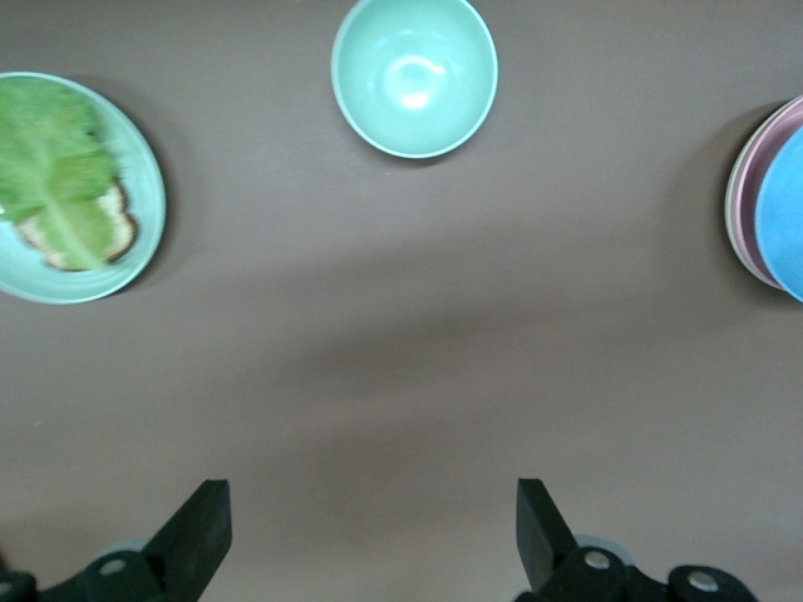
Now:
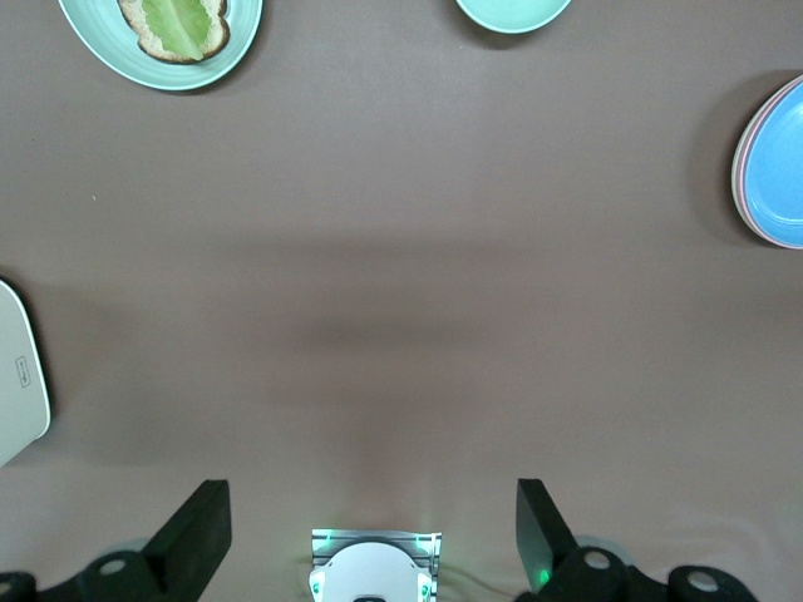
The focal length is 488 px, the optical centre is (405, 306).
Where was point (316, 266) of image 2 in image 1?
[293, 434]
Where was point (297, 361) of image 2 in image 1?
[299, 537]
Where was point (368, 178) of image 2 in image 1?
[324, 332]
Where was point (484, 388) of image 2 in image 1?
[513, 517]
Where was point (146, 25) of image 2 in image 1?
[48, 243]
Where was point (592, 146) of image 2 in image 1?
[562, 236]
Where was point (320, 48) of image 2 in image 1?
[238, 213]
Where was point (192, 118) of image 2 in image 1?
[122, 317]
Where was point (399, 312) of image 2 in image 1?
[396, 461]
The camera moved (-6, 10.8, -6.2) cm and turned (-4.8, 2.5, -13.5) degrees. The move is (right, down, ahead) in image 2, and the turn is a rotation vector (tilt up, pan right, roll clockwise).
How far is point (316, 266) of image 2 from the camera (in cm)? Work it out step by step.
Match in image 1: (293, 434)
Lens distortion: small
With the camera's turn undone = (293, 434) rotated by (4.8, -2.5, 13.5) degrees = (250, 361)
Shift in y = 361 − 266 = 95 px
Pixels from centre = 361 − 306 = 55 px
Depth = (focal length × move down − pixels from centre × move ahead) ÷ shift = (488 × 10.8 − 55 × (-6.2)) ÷ 95 = (5270.4 − (-341)) ÷ 95 = 5611.4 ÷ 95 = 59.1 cm
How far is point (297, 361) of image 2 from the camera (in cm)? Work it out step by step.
Match in image 1: (299, 537)
Lens distortion: small
With the camera's turn undone = (299, 537) rotated by (4.8, -2.5, 13.5) degrees = (235, 459)
Shift in y = 459 − 361 = 98 px
Pixels from centre = 459 − 306 = 153 px
Depth = (focal length × move down − pixels from centre × move ahead) ÷ shift = (488 × 10.8 − 153 × (-6.2)) ÷ 98 = (5270.4 − (-948.6)) ÷ 98 = 6219 ÷ 98 = 63.5 cm
